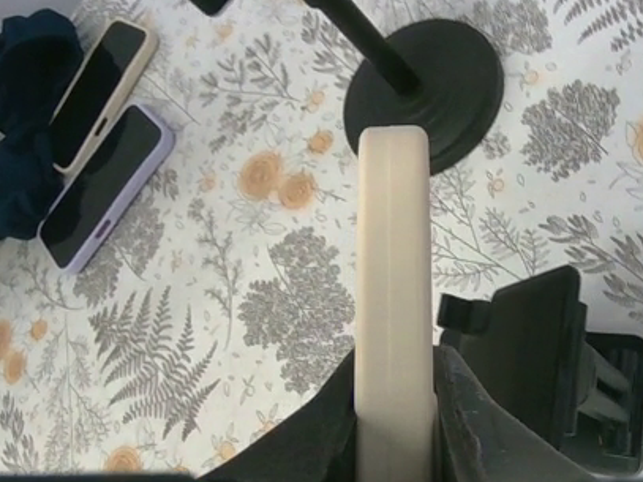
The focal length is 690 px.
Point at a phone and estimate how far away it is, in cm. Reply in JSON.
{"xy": [97, 198], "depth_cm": 57.6}
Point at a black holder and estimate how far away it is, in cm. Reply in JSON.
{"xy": [561, 375], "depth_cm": 23.1}
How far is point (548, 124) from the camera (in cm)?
40.6
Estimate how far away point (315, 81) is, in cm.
51.0
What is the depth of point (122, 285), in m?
0.55
